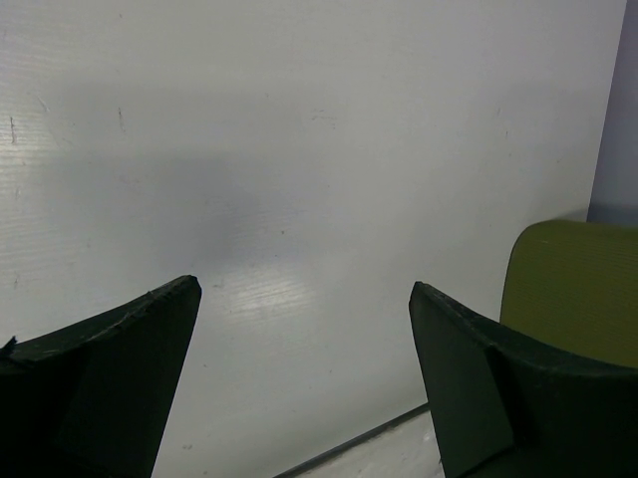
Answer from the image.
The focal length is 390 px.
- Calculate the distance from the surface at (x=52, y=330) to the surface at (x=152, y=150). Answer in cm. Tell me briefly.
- From the surface at (x=52, y=330) to the surface at (x=152, y=150) it is 15.1cm.
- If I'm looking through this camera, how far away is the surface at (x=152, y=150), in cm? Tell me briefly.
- The depth of the surface at (x=152, y=150) is 29.1cm.
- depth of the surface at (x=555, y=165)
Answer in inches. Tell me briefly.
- Along the camera's viewing axis, the surface at (x=555, y=165) is 23.3in out.
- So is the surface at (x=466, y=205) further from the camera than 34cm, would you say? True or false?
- true
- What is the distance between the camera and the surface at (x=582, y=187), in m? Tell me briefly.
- Looking through the camera, the surface at (x=582, y=187) is about 0.653m away.
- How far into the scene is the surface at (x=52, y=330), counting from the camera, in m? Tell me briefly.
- Looking through the camera, the surface at (x=52, y=330) is about 0.284m away.
